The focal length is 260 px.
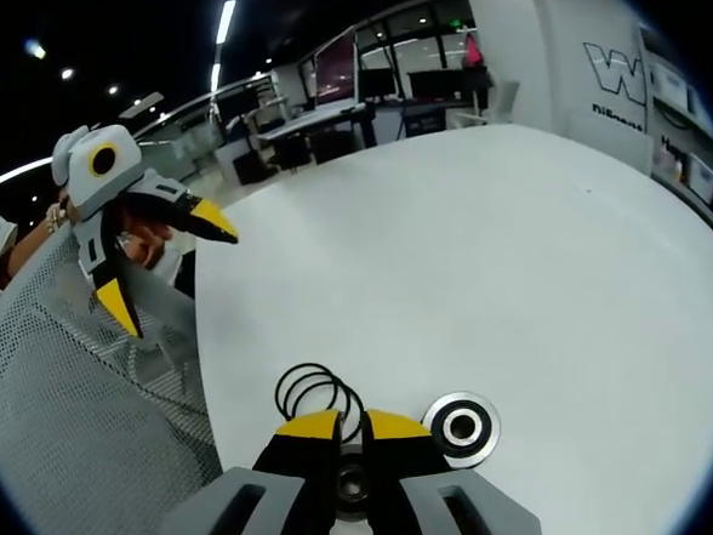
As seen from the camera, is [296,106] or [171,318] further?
[296,106]

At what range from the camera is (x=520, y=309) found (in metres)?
0.165

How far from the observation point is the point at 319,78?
2.257ft

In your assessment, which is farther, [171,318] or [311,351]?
[171,318]

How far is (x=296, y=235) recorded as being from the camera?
306mm

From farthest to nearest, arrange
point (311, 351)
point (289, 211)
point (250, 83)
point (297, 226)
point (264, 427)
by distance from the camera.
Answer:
1. point (250, 83)
2. point (289, 211)
3. point (297, 226)
4. point (311, 351)
5. point (264, 427)

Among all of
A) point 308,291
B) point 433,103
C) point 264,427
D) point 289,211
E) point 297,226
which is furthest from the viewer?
point 433,103

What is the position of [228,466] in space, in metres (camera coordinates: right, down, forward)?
(-0.081, 0.124, 0.110)

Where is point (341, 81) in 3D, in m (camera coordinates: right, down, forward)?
(-0.039, -0.513, 0.572)

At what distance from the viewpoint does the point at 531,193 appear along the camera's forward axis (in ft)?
0.989

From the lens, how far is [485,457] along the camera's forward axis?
3.37 inches

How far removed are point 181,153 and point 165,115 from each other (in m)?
1.025

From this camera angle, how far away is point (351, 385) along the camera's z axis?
0.149 meters

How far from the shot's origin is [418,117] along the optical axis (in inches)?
69.49

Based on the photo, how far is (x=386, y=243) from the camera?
25.9cm

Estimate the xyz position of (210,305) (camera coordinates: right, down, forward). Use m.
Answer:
(-0.153, 0.038, 0.236)

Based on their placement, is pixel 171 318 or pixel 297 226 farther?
pixel 297 226

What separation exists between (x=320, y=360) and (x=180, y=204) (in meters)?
0.165

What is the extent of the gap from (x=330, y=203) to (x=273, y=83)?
562.5cm

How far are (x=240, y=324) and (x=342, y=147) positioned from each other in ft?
7.578

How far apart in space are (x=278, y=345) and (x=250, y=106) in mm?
3621

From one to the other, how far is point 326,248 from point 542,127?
197.4cm

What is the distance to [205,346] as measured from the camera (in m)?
0.193
